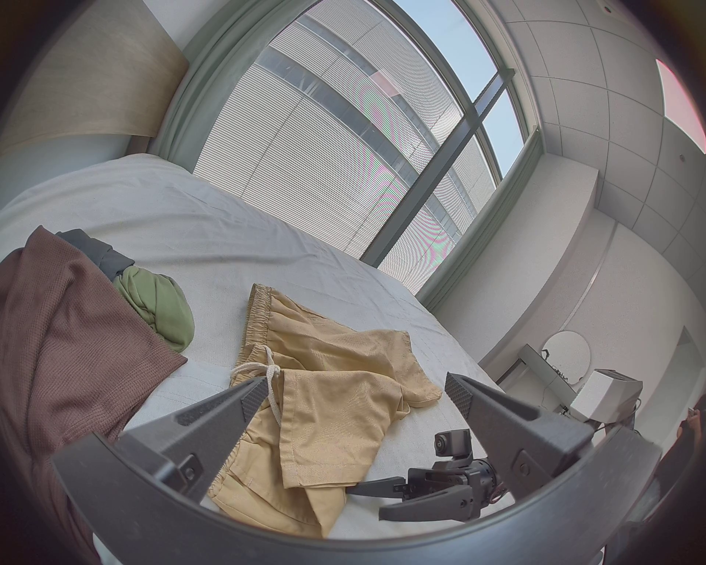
How far into the scene is the spot at <307, 333>, counting from the camera? Give it in m. Just the number. 0.27
How far off is the spot at <298, 384> from the spot at <384, 202>? Give it in m. Just the number. 1.39
In this image, which is closer: the spot at <384, 202> or the spot at <505, 280>? spot at <384, 202>
The spot at <352, 203> to the spot at <197, 260>, how far? Give it in m. Just the number. 1.11
What's the depth to the spot at <298, 384>? Give it in m. Just the number. 0.19
Distance of the spot at <441, 196> relative to the spot at <505, 280>? Give it in m. Just the number. 1.17
